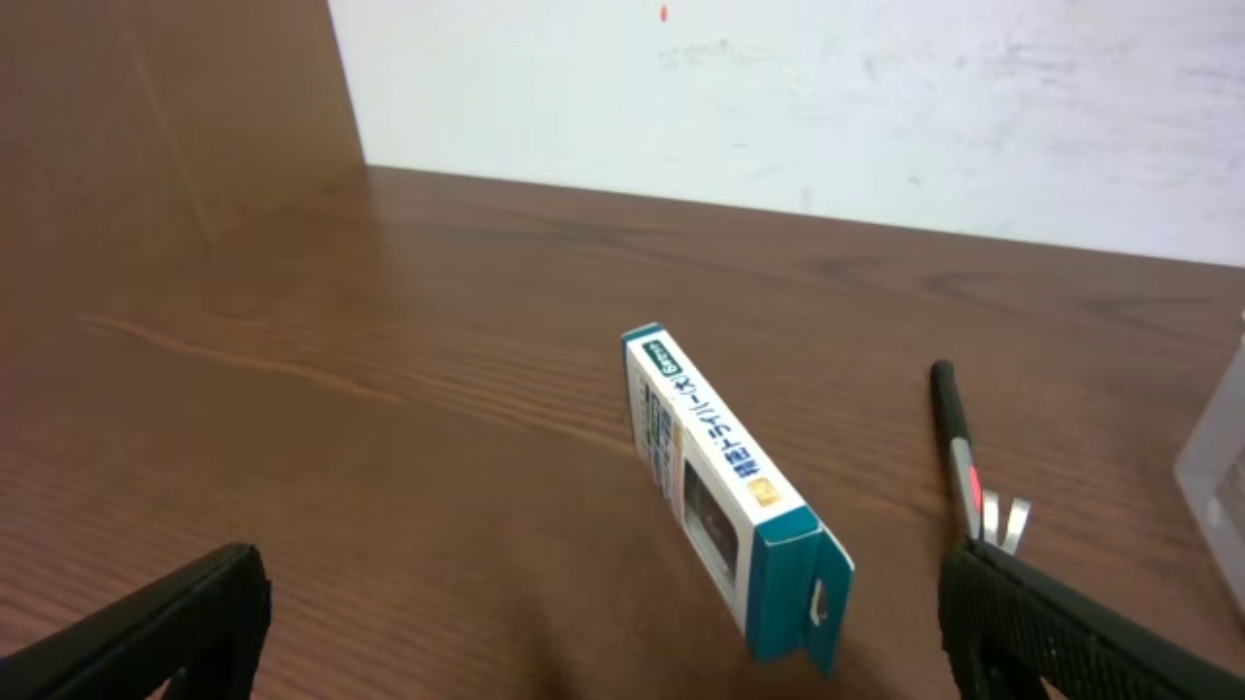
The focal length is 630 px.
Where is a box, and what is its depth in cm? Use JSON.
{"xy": [775, 560], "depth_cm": 20.8}
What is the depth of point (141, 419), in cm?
37.1
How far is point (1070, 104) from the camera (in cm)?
48.3
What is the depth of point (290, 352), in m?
0.43
